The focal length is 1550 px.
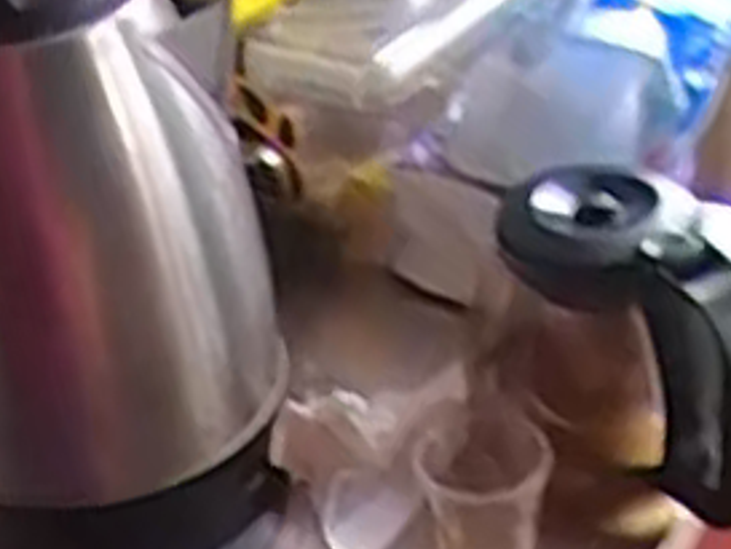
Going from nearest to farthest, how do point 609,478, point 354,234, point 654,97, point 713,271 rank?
point 713,271 < point 609,478 < point 654,97 < point 354,234

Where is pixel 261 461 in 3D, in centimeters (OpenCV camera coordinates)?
(-4.4, 7.9, 65.3)

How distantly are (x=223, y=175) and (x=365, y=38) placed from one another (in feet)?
0.834

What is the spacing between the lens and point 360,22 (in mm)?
820

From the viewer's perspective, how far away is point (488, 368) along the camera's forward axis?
2.184 feet

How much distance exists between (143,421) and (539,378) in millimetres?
168

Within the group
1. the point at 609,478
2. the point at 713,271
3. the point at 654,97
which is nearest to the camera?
the point at 713,271

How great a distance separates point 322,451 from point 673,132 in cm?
23.4

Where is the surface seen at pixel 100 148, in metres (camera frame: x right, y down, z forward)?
(-0.099, -0.047, 0.579)

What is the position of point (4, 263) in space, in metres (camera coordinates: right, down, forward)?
(-0.135, -0.004, 0.577)

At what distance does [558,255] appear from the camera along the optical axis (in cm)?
61.8

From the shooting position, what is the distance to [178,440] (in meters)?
0.617

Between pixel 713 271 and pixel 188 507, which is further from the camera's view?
pixel 188 507

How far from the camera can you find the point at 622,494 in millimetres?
623

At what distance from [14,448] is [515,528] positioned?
198 mm

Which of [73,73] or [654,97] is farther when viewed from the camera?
[654,97]

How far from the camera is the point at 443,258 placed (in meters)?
0.781

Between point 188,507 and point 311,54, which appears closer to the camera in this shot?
point 188,507

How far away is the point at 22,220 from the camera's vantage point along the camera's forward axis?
57.1 cm

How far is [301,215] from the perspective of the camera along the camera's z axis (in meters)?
0.858

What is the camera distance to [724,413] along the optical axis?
1.984 feet

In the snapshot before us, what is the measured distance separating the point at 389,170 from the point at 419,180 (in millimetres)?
24

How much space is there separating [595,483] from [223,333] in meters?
0.163
